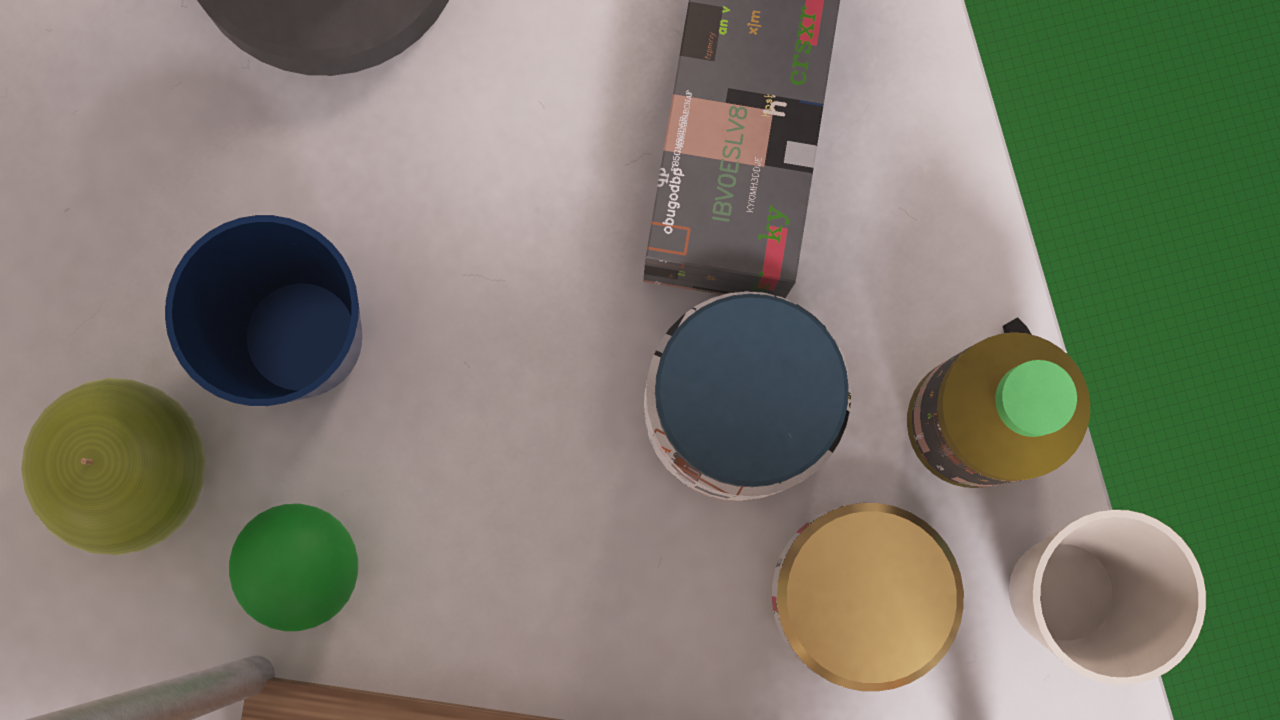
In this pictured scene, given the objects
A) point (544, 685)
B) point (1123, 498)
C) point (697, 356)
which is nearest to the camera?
point (697, 356)

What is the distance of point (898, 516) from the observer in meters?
0.80

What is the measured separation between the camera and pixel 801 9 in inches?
30.85

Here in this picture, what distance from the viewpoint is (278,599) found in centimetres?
76.8

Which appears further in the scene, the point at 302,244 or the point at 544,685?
the point at 544,685

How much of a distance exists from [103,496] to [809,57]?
36.4cm

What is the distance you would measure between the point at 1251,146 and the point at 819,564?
0.85 metres

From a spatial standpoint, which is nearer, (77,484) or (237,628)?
(77,484)

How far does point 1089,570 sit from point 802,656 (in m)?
0.15

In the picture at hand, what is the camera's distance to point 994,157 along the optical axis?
84.9 cm

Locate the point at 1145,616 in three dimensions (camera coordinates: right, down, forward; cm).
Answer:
(22.5, 11.4, 78.1)

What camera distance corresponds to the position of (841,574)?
0.79 m

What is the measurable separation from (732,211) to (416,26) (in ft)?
0.60

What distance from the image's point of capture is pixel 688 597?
0.82 meters

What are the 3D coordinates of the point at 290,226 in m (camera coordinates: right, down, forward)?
(-0.149, -0.057, 0.745)

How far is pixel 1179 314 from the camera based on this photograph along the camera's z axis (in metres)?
1.46

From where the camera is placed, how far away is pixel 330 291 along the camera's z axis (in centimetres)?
83.3
